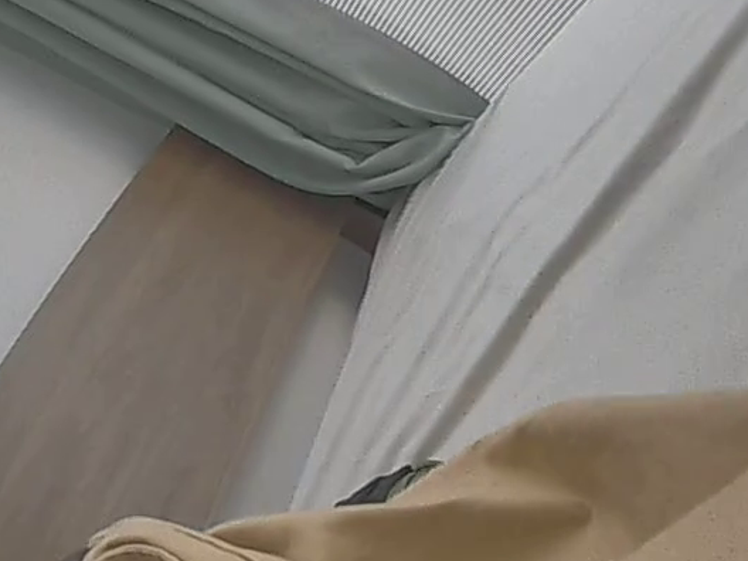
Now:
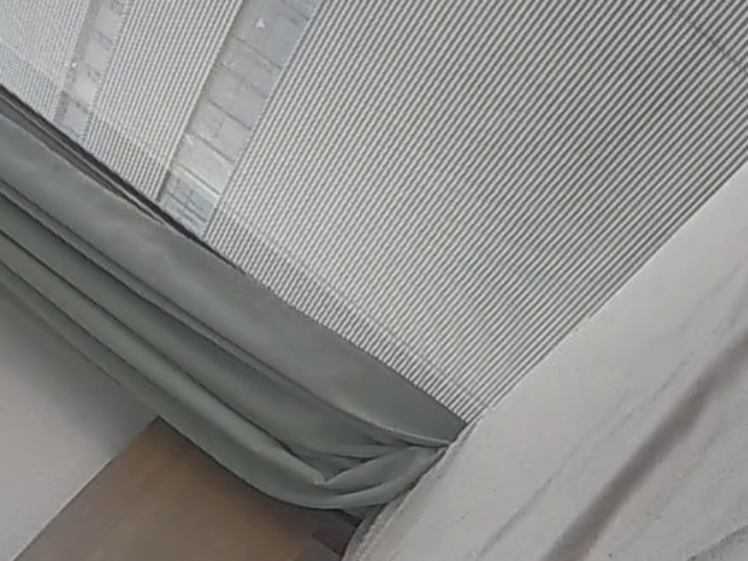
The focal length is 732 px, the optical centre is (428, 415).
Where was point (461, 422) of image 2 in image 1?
[482, 99]
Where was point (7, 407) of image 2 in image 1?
[20, 136]
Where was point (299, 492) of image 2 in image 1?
[330, 180]
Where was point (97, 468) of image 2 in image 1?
[124, 181]
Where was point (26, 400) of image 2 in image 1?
[37, 127]
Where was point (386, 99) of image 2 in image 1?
out of view
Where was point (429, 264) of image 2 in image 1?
out of view
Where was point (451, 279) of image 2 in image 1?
out of view
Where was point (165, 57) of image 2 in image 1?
out of view
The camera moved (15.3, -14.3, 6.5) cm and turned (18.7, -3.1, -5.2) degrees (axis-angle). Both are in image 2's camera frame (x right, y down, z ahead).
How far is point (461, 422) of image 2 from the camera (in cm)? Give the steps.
Same point in image 1: (482, 99)
Lens distortion: too large to triangulate
Estimated depth ≈ 138.8 cm
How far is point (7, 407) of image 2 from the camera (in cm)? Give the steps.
Same point in image 1: (20, 136)
Lens distortion: too large to triangulate
Estimated depth ≈ 129.3 cm
